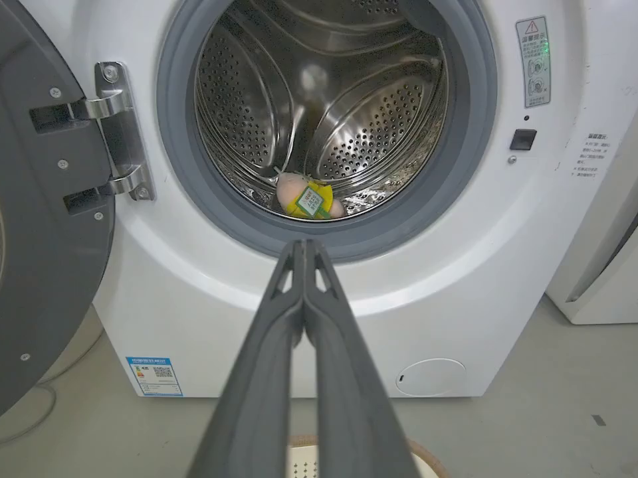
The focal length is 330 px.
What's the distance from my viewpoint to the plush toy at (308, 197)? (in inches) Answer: ~19.8 inches
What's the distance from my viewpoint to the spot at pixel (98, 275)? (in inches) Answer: ~12.9 inches
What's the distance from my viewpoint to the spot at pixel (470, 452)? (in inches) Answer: ~21.1 inches
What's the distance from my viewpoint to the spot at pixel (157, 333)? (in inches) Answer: ~18.4 inches
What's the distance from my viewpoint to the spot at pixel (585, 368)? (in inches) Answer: ~26.7 inches
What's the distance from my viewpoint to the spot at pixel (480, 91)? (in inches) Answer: ~12.3 inches
